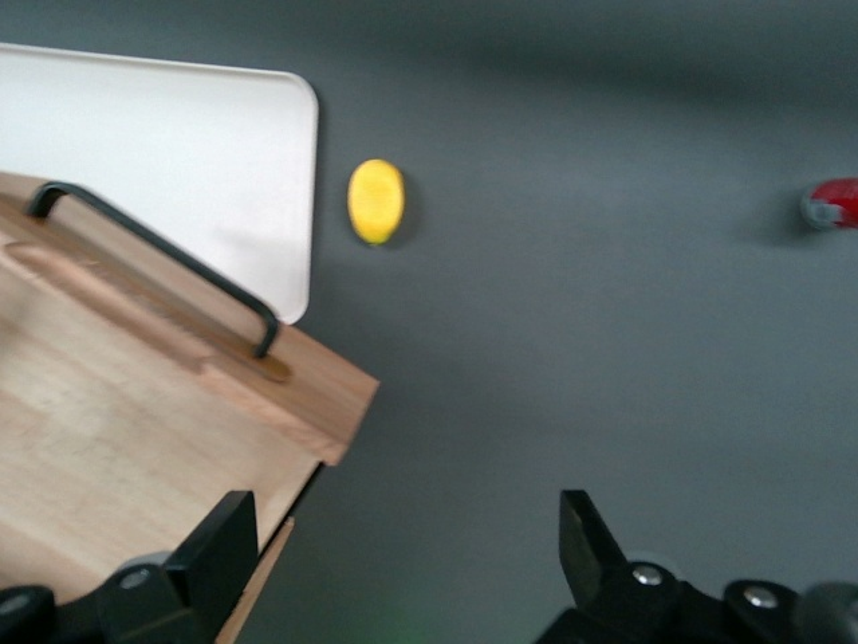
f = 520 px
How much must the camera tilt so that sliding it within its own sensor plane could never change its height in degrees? Approximately 12 deg.
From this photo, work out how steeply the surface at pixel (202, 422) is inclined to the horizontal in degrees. Approximately 1 deg.
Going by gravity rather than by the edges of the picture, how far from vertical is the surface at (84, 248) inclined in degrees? Approximately 6 deg.
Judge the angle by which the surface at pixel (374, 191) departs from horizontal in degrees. Approximately 3 deg.
